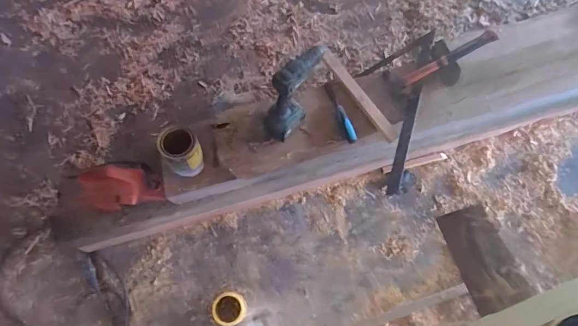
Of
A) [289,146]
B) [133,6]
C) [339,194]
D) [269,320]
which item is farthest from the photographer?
[133,6]

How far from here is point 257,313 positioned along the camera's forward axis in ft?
4.141

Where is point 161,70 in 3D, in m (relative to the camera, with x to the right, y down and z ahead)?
(-0.535, -0.388, 1.594)

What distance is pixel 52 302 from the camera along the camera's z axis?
121.1cm

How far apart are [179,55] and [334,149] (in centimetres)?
91.5

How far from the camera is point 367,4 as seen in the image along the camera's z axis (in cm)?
174.3

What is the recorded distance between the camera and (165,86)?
1.537 m

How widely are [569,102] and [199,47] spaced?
149.6 cm

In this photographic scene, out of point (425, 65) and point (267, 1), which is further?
point (267, 1)

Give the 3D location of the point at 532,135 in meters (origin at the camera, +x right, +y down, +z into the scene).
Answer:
(0.981, -0.109, 1.533)

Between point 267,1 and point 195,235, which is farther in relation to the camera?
point 267,1

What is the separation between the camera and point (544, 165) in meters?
1.498

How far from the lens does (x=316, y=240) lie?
1.357 metres

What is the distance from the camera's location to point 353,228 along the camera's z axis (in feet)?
4.566

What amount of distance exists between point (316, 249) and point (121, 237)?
2.208 ft

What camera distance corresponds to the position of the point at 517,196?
1444 mm

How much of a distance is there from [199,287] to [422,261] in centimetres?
80.7

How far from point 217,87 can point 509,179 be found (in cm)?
121.2

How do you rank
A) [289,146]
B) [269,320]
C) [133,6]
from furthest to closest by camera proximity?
[133,6], [269,320], [289,146]

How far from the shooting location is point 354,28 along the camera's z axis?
5.533ft

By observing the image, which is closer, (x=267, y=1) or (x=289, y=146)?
(x=289, y=146)

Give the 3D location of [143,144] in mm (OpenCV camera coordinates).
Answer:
(-554, -70, 1448)

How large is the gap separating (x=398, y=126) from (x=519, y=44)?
43.8cm
